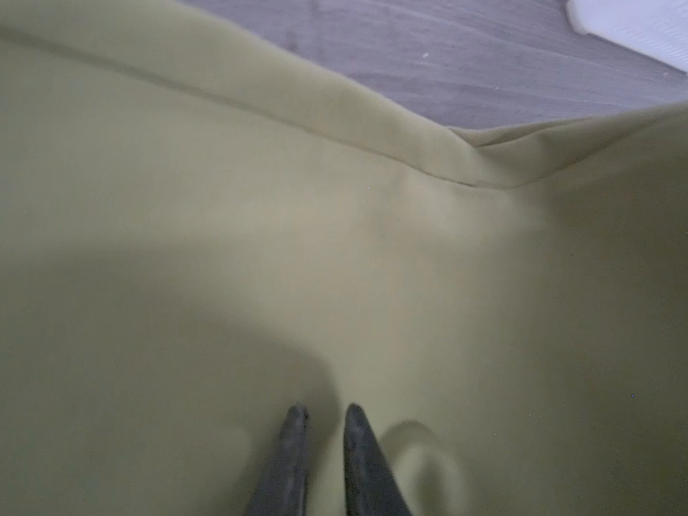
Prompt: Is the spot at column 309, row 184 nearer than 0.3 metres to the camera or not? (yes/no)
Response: Yes.

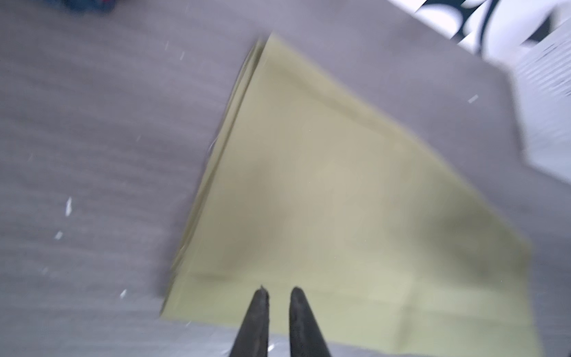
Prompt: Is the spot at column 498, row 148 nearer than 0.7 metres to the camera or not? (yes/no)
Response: Yes.

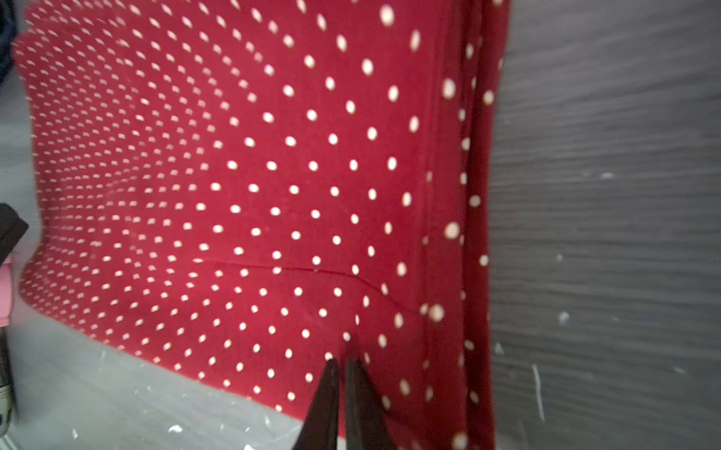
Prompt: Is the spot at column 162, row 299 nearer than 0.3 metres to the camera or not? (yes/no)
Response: Yes.

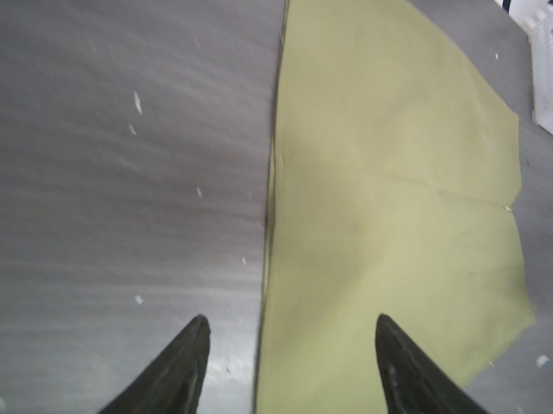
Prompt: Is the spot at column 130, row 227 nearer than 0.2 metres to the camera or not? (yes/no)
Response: Yes.

